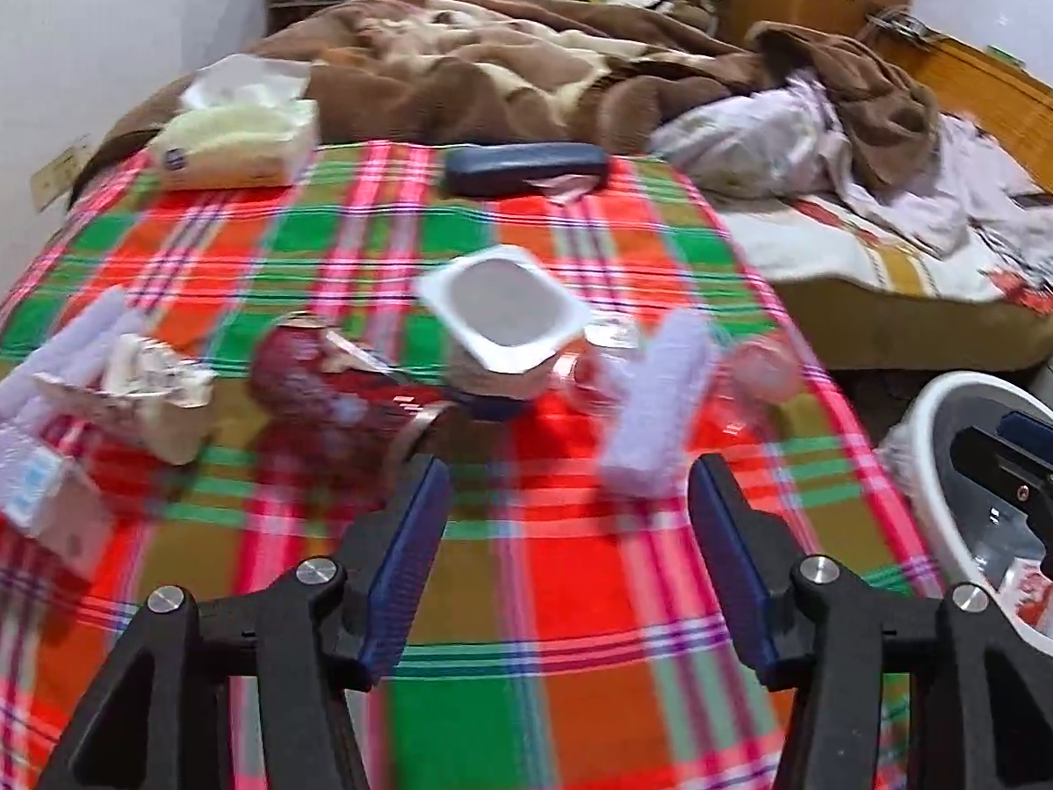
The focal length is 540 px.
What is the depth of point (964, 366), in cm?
81.3
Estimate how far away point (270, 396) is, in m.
0.193
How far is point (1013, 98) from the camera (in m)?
1.165
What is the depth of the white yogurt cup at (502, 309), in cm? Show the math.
True span ≈ 6.5 cm
Edges: (444, 376), (540, 268)
Span in the image = √((540 - 444)² + (376 - 268)²) = 144 px
Depth = focal length · true span / span in the image = 540 · 6.5 / 144 = 24.4 cm
